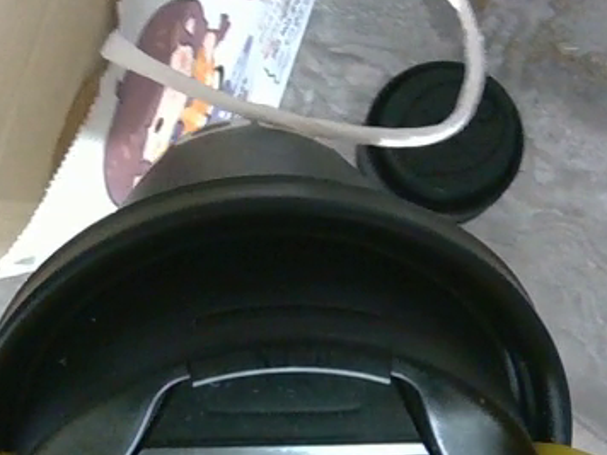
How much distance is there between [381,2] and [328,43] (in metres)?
0.04

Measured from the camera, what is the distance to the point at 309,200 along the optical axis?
0.08 m

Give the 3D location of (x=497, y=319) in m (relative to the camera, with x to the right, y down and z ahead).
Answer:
(0.026, 0.013, 0.092)

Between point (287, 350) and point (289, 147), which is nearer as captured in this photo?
point (287, 350)

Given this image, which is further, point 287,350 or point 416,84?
point 416,84

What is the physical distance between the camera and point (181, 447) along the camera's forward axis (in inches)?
2.91

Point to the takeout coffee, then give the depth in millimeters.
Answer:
(261, 396), 73 millimeters

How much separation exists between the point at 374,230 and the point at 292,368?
0.072 feet

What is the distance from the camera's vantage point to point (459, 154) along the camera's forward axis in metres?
0.36

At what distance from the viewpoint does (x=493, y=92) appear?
1.203 feet

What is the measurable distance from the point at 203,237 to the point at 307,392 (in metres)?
0.02

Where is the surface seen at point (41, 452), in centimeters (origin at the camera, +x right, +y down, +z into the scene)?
(-3.0, 2.5, 7.3)

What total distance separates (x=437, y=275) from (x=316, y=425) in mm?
27

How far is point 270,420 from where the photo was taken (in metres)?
0.07

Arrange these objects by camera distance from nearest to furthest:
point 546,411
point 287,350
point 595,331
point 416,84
1. point 287,350
2. point 546,411
3. point 416,84
4. point 595,331

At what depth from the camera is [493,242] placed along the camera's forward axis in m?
0.42

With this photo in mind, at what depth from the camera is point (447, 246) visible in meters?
0.09

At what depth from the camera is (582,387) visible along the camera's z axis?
410 millimetres
